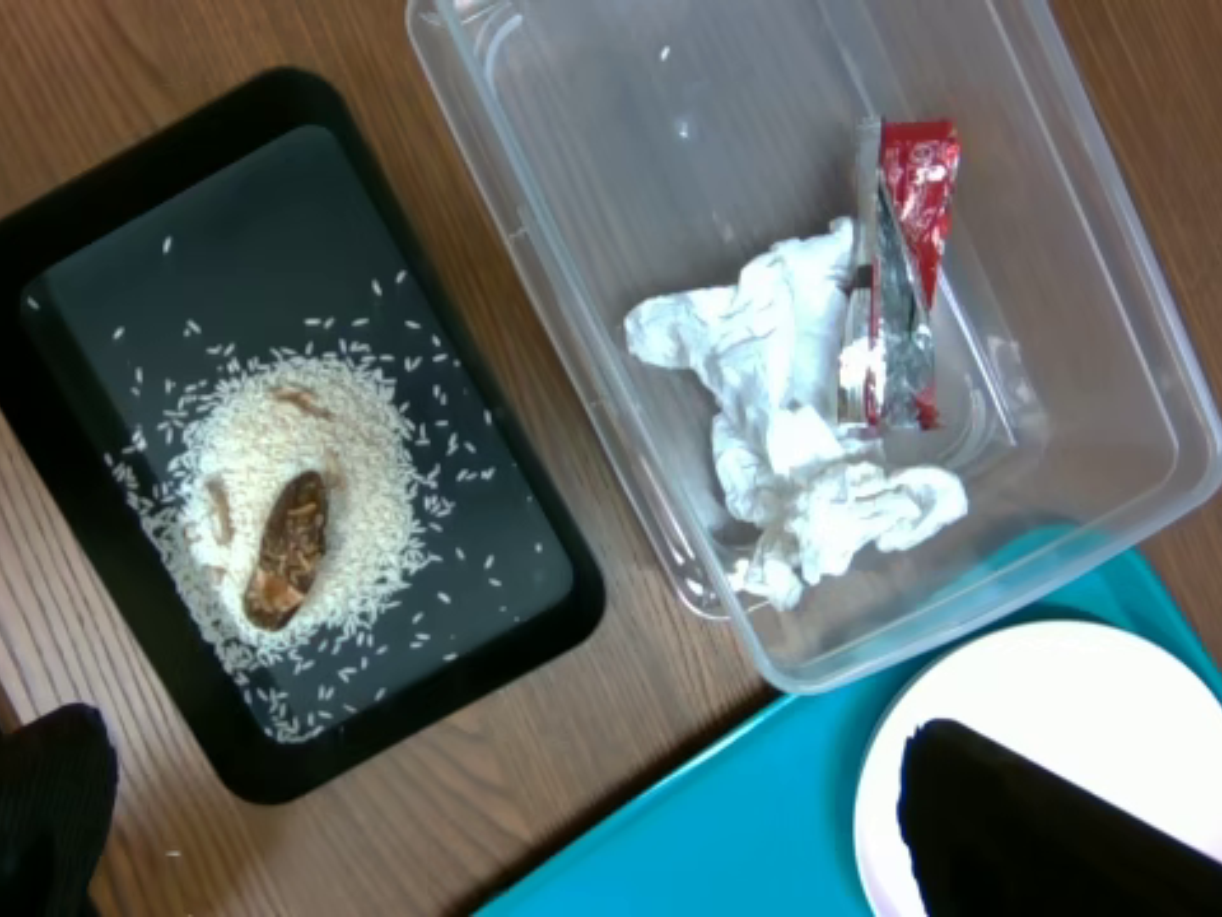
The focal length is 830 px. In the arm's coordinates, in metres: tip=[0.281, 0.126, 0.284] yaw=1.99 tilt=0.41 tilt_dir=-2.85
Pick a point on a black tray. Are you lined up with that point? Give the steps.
Black tray: pixel (250, 187)
Spot straight below the gripper: (474, 502)
Error right in the image ≈ -0.102 m
Error up in the image ≈ 0.141 m
Image right, in the arm's axes = (cos(yaw), sin(yaw)) = (cos(1.99), sin(1.99)) = (-0.407, 0.913)
Image up, in the arm's axes = (-sin(yaw), cos(yaw)) = (-0.913, -0.407)
Move = error right × image right + error up × image up = -0.102 × (-0.407, 0.913) + 0.141 × (-0.913, -0.407) = (-0.087, -0.151) m
Target = tip + move = (0.281, 0.126) + (-0.087, -0.151) = (0.194, -0.025) m
Distance to move = √((-0.087)² + (-0.151)²) = 0.174 m
Lined up (within 0.02 m)? 0.174 ≥ 0.02, so no
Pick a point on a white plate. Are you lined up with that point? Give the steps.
White plate: pixel (1065, 689)
Spot straight below the gripper: (474, 502)
Error right in the image ≈ 0.284 m
Error up in the image ≈ -0.088 m
Image right, in the arm's axes = (cos(yaw), sin(yaw)) = (cos(1.99), sin(1.99)) = (-0.407, 0.913)
Image up, in the arm's axes = (-sin(yaw), cos(yaw)) = (-0.913, -0.407)
Move = error right × image right + error up × image up = 0.284 × (-0.407, 0.913) + (-0.088) × (-0.913, -0.407) = (-0.035, 0.295) m
Target = tip + move = (0.281, 0.126) + (-0.035, 0.295) = (0.246, 0.421) m
Distance to move = √((-0.035)² + 0.295²) = 0.297 m
Lined up (within 0.02 m)? 0.297 ≥ 0.02, so no
